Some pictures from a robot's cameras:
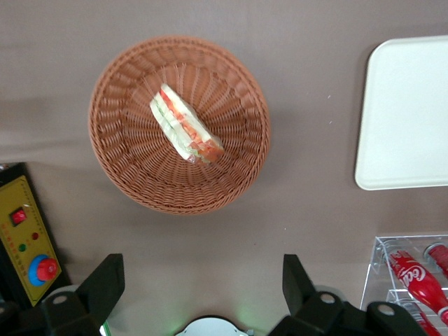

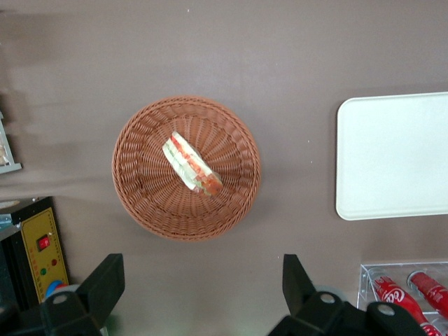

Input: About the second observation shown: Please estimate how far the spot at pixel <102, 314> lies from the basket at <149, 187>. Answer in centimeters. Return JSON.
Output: {"result_cm": 48}
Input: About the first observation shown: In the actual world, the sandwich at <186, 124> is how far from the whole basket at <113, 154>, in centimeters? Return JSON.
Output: {"result_cm": 17}
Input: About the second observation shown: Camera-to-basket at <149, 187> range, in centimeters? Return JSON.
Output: {"result_cm": 59}
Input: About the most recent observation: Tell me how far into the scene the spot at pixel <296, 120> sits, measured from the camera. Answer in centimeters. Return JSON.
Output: {"result_cm": 57}
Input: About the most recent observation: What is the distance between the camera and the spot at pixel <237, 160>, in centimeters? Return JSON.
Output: {"result_cm": 57}
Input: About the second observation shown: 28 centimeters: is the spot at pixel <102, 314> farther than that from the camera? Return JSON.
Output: {"result": false}
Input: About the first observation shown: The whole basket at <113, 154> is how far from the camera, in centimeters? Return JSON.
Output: {"result_cm": 47}
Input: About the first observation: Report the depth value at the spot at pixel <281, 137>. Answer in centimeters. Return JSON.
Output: {"result_cm": 50}
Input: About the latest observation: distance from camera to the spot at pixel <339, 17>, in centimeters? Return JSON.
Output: {"result_cm": 53}
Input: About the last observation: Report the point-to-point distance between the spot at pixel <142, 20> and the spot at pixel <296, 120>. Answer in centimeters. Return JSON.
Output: {"result_cm": 37}
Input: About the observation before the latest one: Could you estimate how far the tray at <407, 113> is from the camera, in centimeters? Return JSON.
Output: {"result_cm": 48}
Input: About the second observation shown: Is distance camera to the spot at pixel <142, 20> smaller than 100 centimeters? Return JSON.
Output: {"result": true}
